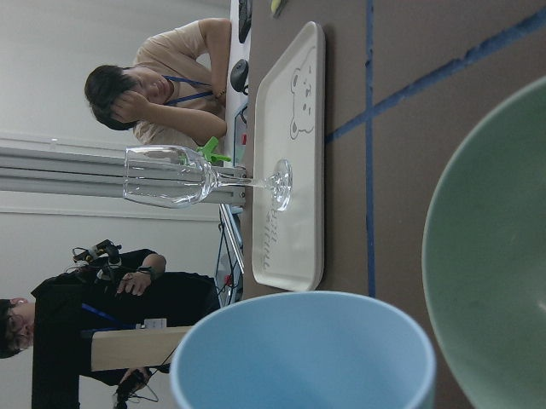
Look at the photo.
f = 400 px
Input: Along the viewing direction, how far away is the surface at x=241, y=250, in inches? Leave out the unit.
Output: 39.2
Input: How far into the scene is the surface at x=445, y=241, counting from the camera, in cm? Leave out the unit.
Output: 17.8
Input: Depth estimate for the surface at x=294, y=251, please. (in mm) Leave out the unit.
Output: 476
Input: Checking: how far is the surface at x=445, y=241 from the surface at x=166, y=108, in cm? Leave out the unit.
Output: 126.8
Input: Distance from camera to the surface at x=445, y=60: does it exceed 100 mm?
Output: Yes
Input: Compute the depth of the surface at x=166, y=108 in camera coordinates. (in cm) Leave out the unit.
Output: 132.1
